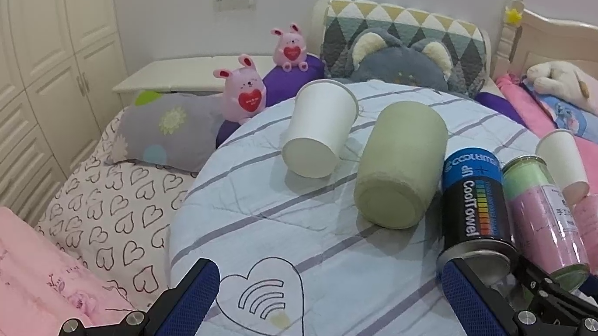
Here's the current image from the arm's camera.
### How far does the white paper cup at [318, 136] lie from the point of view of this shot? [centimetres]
I'd estimate 23.0 cm.

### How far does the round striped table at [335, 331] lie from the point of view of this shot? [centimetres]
I'd estimate 15.6 cm.

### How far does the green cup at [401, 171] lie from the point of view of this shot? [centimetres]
I'd estimate 18.9 cm.

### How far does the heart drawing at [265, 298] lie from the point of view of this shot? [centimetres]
I'd estimate 16.9 cm.

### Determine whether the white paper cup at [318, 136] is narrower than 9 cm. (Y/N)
Y.

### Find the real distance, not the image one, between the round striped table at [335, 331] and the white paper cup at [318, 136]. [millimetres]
That's roughly 156 mm.

